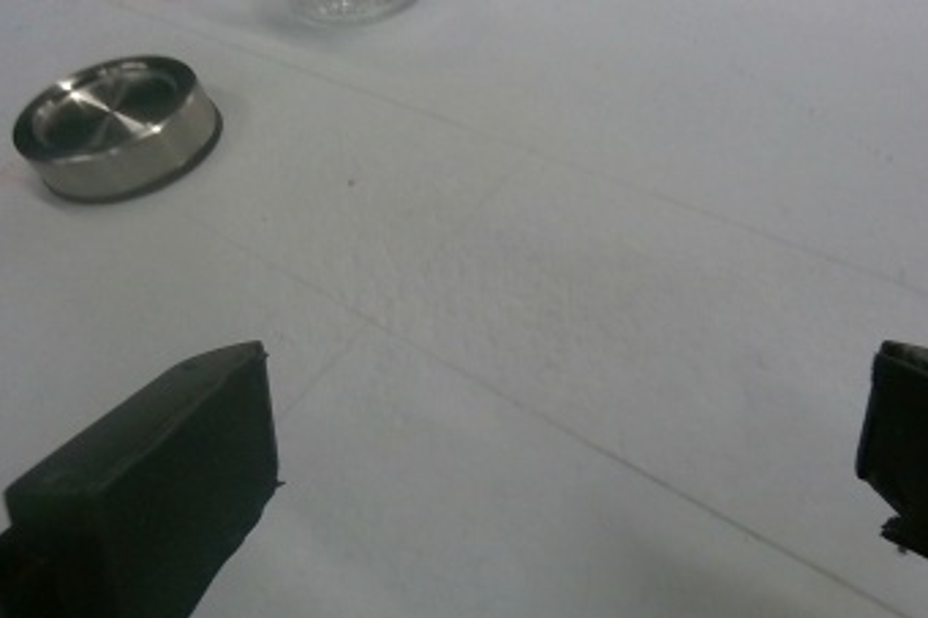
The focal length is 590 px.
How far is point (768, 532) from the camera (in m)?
0.139
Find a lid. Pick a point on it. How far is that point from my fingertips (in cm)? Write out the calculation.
Where the fingertips would meet: pixel (557, 360), depth ≈ 11.2 cm
Lid: pixel (115, 126), depth ≈ 22.6 cm
Forward = object depth - fingertip depth = 22.6 - 11.2 = 11.4 cm
Right of the fingertips ≈ -16.1 cm
Down from the fingertips ≈ -8.3 cm
Straight-line distance = √(forward² + right² + down²) = √(11.4² + (-16.1)² + (-8.3)²) = 21.4 cm
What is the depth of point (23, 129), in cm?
22.6
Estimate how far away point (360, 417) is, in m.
0.166
